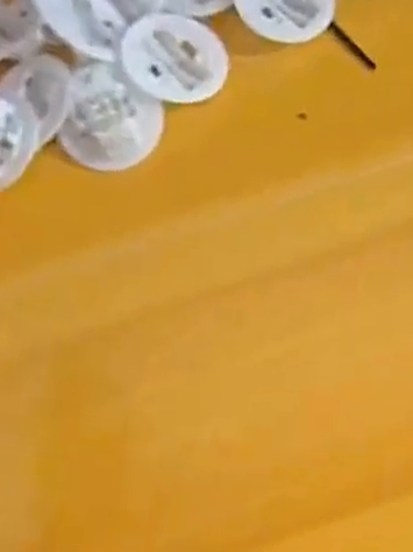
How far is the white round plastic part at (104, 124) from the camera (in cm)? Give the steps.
Opposite edges: (111, 64), (111, 172)
Actual size: about 6.8 cm
Size in the image = 172 - 64 = 108 px
Focal length: about 720 px
Depth = focal length * actual size / size in the image = 720 * 6.8 / 108 = 45.3 cm
